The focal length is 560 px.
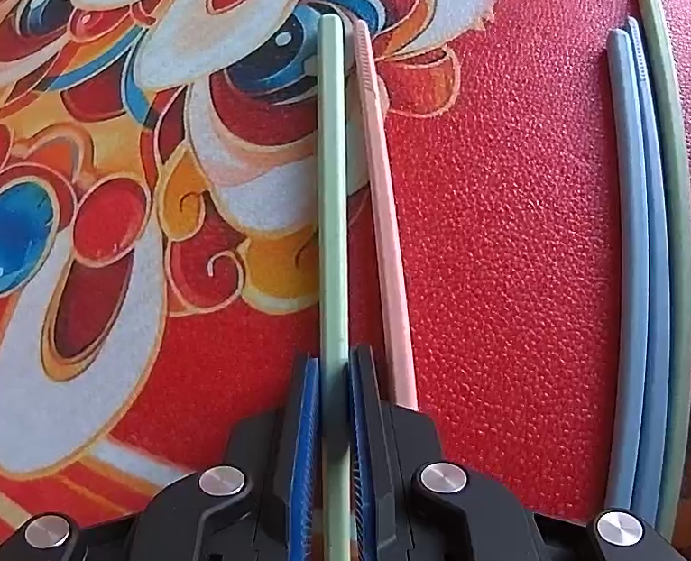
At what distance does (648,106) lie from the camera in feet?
0.448

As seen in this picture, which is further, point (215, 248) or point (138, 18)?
point (138, 18)

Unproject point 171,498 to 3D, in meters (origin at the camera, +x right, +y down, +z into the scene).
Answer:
(-0.025, 0.032, 0.075)

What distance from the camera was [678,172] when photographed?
13.0cm

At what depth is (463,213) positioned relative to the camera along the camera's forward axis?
0.456ft

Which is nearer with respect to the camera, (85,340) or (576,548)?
(576,548)

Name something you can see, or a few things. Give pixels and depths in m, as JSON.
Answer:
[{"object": "green chopstick", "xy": [331, 183], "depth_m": 0.138}, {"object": "pink chopstick", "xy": [382, 203], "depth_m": 0.136}]

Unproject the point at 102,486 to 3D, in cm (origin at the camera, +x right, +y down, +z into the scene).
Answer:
(-6.1, 5.4, 12.6)

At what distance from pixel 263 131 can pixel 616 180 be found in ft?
0.325

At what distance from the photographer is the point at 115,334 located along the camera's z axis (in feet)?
0.452

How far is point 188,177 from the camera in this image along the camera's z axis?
14.9cm

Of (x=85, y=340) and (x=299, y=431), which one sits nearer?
(x=299, y=431)

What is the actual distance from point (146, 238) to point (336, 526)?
89 mm

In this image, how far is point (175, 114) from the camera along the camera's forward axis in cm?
15.6

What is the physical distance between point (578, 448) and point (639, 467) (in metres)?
0.016

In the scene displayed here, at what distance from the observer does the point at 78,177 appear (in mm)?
153

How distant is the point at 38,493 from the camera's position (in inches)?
4.97

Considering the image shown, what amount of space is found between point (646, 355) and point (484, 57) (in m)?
0.096
